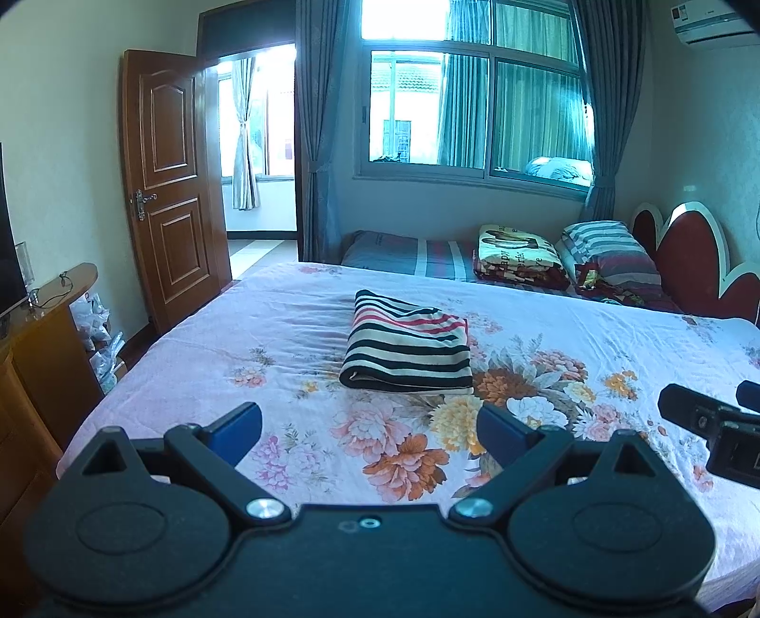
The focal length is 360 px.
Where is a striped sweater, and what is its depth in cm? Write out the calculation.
Location: (402, 346)
Edge pixels: (349, 337), (469, 360)
Size in pixels = sqrt((469 - 349)^2 + (360 - 337)^2) = 122 px
True size ≈ 20.8 cm
Distance from the camera = focal length * true size / size in pixels = 360 * 20.8 / 122 = 61.4 cm
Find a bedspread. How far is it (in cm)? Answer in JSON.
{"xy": [584, 368], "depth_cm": 61.7}
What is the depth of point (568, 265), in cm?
176.2
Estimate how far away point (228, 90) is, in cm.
327.3
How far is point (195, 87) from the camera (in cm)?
186.6
